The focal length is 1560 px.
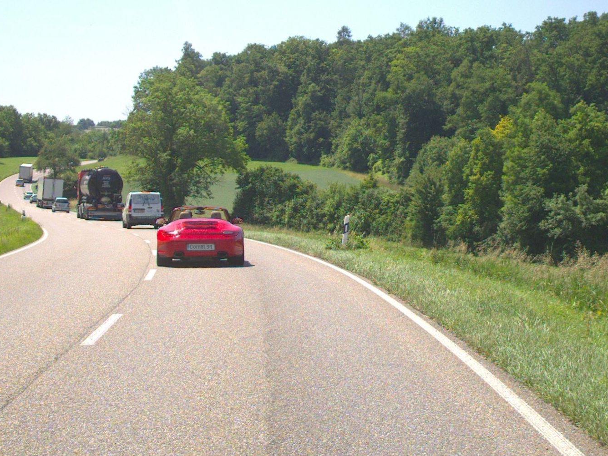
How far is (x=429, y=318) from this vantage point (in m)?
18.9

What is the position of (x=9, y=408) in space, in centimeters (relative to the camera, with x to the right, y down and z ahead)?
(-206, 125, 1096)

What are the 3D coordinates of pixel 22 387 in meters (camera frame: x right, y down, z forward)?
(-2.19, 1.24, 12.19)

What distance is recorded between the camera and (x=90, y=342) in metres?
15.8

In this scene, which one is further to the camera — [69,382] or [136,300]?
[136,300]

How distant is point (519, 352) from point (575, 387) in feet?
8.14

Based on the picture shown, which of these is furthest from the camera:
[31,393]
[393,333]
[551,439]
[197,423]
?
[393,333]

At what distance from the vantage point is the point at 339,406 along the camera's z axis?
1110 cm

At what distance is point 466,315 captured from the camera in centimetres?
1816

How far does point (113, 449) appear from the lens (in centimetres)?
930

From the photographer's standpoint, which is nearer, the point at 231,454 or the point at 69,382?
the point at 231,454

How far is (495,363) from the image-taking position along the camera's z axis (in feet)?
46.3

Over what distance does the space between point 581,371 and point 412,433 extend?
8.56 ft

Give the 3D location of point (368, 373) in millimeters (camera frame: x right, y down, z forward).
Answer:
(544, 1226, 13187)

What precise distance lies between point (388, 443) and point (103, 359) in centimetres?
542

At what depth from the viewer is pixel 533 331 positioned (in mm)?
15682

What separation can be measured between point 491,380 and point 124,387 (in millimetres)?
2962

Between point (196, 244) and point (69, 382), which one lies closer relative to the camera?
point (69, 382)

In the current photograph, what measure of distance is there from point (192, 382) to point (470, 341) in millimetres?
4319

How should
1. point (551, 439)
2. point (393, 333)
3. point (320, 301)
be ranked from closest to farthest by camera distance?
point (551, 439), point (393, 333), point (320, 301)

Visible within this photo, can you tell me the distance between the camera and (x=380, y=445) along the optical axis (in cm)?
943

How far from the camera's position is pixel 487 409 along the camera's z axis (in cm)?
1109

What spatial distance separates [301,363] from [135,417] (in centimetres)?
347
